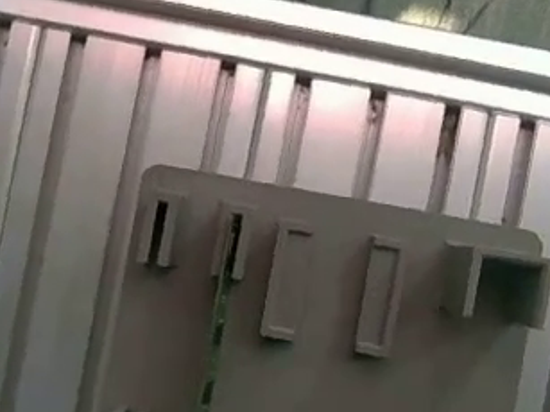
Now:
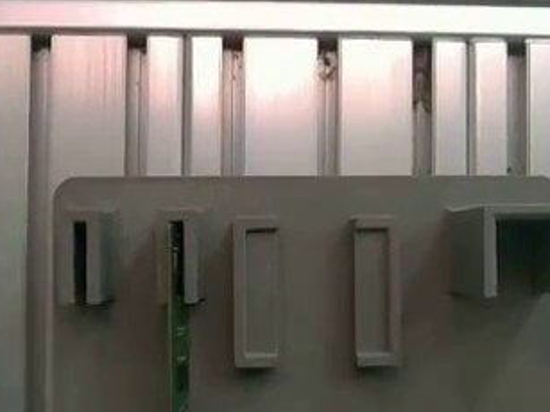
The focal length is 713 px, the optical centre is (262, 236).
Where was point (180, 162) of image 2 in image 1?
[244, 166]
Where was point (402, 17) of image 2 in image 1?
[442, 84]
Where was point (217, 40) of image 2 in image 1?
[292, 76]
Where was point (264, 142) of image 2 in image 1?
[313, 162]
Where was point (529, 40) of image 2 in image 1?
[540, 120]
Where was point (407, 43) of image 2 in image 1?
[441, 106]
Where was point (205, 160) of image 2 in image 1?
[265, 168]
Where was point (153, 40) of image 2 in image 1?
[241, 67]
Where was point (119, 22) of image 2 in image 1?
[218, 48]
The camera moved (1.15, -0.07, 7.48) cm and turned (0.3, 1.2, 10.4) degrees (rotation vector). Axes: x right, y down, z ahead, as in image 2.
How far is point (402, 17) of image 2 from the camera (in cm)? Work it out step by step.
Same point in image 1: (442, 84)
Lens distortion: small
Corrected for the turn = (442, 84) rotated by (-0.3, -1.2, -10.4) degrees = (396, 60)
Disparity in y = 60 − 17 = 43 px
Pixels from centre = 60 − 236 = -176 px
Depth = (focal length × move down − pixels from centre × move ahead) ÷ disparity = (713 × (-0.07) − (-176) × 7.48) ÷ 43 = (-49.91 − (-1316.48)) ÷ 43 = 1266.57 ÷ 43 = 29.5 cm
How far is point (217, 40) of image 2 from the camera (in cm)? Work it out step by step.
Same point in image 1: (292, 76)
Lens distortion: small
Corrected for the turn = (292, 76) rotated by (-0.3, -1.2, -10.4) degrees = (248, 79)
Disparity in y = 79 − 40 = 39 px
Pixels from centre = 79 − 236 = -157 px
Depth = (focal length × move down − pixels from centre × move ahead) ÷ disparity = (713 × (-0.07) − (-157) × 7.48) ÷ 39 = (-49.91 − (-1174.36)) ÷ 39 = 1124.45 ÷ 39 = 28.8 cm
